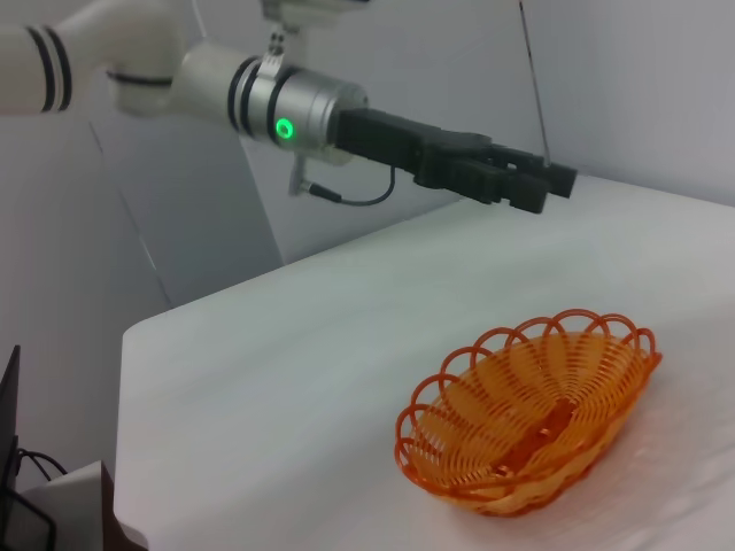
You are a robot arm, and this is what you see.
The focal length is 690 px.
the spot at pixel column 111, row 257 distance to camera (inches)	45
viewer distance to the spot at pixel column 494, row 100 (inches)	37
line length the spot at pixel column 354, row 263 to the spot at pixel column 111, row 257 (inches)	20
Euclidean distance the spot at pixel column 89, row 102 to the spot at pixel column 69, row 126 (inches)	2
